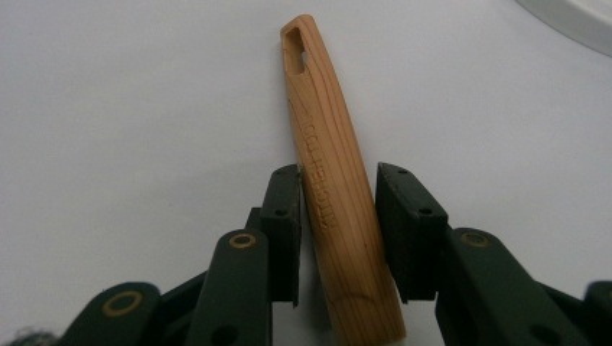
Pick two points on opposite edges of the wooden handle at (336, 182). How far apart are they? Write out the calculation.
Real size ≈ 1.8 cm
Edges: (305, 190), (365, 175)
Size in pixels = √((365 - 305)² + (190 - 175)²) = 62 px
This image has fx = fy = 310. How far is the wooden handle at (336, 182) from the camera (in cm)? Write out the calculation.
Depth = focal length · real size / size in pixels = 310 · 1.8 / 62 = 9.0 cm
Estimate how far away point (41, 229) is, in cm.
10.9
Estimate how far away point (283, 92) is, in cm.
12.5
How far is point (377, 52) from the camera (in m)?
0.13
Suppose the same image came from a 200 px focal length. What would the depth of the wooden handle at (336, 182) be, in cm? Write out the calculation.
Depth = focal length · real size / size in pixels = 200 · 1.8 / 62 = 5.8 cm
